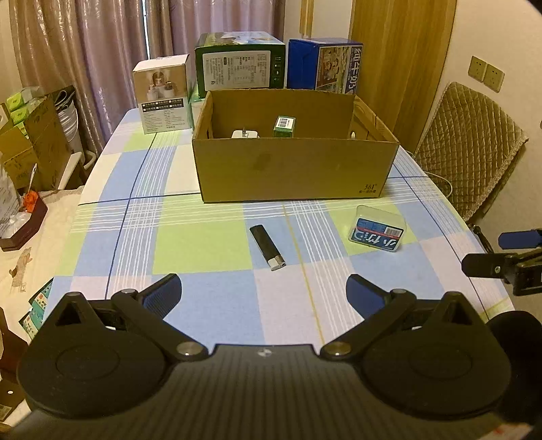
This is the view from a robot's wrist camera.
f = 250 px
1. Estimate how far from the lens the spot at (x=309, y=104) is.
~52.8 centimeters
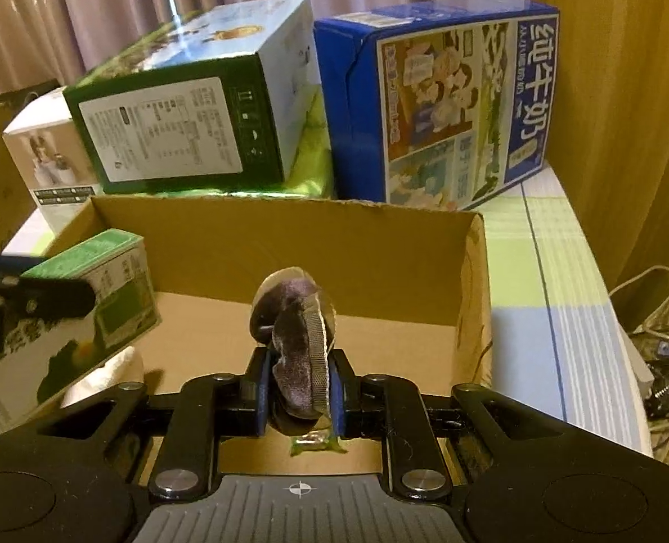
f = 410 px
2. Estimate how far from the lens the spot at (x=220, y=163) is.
~36.1 centimeters
